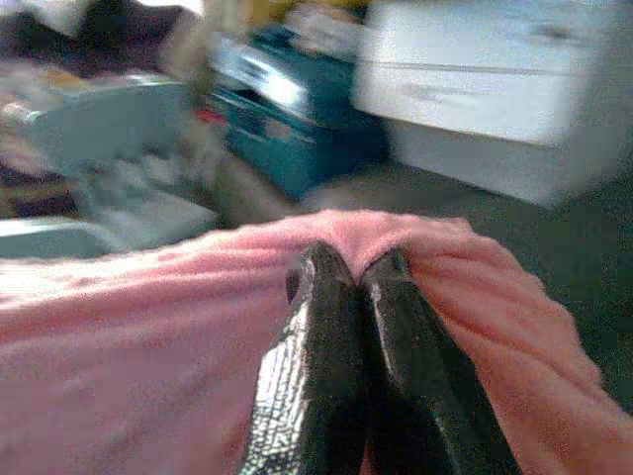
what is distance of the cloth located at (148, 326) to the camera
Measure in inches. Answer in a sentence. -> From the viewpoint of this photo, the cloth located at (148, 326) is 4.1 inches away.
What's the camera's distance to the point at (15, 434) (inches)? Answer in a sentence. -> The z-distance from the camera to the point at (15, 434) is 3.5 inches.
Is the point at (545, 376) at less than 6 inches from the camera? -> yes
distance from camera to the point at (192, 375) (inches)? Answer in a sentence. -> By my estimate, the point at (192, 375) is 3.9 inches from the camera.
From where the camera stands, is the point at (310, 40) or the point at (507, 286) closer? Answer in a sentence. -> When the point at (310, 40) and the point at (507, 286) are compared by distance to the camera, the closer is the point at (507, 286).
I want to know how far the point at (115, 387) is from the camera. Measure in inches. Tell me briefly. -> The scene depth at the point at (115, 387) is 3.8 inches.
